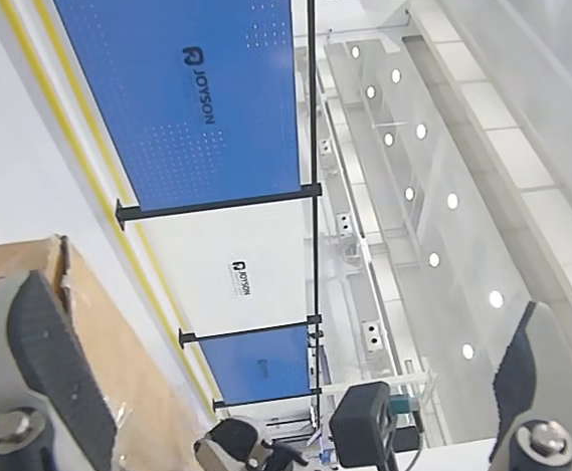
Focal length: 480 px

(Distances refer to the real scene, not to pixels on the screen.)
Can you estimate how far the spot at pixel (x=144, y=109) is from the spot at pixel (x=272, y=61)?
2.1 ft
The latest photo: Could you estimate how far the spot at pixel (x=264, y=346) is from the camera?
13.0 ft
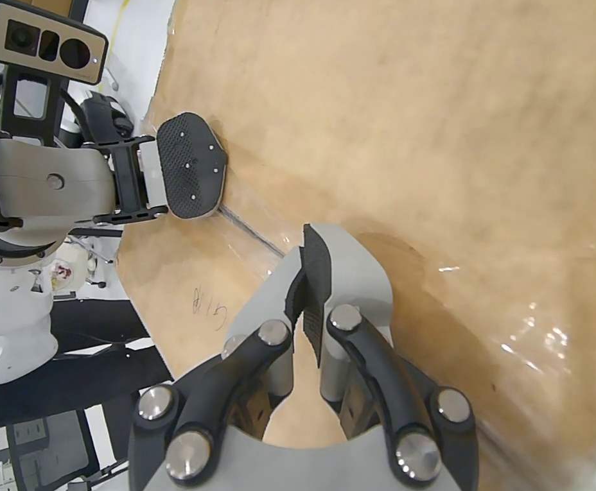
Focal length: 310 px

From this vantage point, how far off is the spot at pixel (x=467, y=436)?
0.2 ft
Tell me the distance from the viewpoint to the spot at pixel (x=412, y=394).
0.2 ft
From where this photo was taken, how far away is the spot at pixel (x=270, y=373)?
0.3 ft
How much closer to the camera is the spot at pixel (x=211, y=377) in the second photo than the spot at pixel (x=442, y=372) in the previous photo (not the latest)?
23.0 ft
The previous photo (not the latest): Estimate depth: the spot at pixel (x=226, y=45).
7.1 ft
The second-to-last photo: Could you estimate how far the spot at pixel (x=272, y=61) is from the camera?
7.3 ft
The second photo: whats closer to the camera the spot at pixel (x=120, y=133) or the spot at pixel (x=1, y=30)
The spot at pixel (x=1, y=30)
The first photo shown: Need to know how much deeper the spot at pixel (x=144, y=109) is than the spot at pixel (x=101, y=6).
1.1 ft
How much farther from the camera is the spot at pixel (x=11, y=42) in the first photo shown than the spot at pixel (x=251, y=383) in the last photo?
5.7 ft
